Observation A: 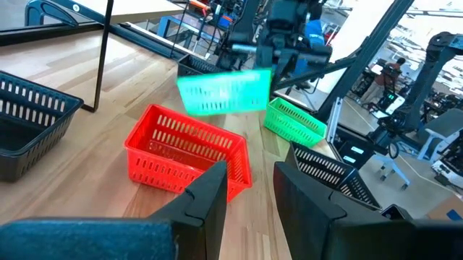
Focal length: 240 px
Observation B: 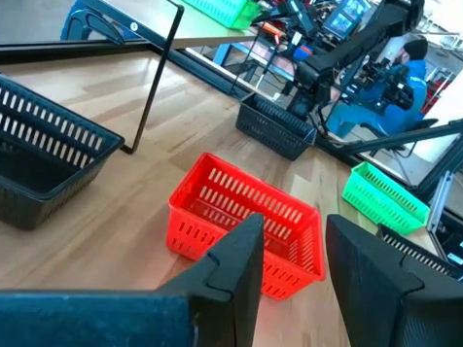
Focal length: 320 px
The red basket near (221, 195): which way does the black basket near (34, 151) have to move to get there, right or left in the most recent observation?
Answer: Right
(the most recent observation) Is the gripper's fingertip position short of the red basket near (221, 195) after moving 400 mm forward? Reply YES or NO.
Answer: NO
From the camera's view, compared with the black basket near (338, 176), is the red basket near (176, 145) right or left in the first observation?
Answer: Left
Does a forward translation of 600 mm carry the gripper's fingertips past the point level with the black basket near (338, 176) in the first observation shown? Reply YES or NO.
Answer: YES
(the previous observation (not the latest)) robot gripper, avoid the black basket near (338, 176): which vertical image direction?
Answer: Up
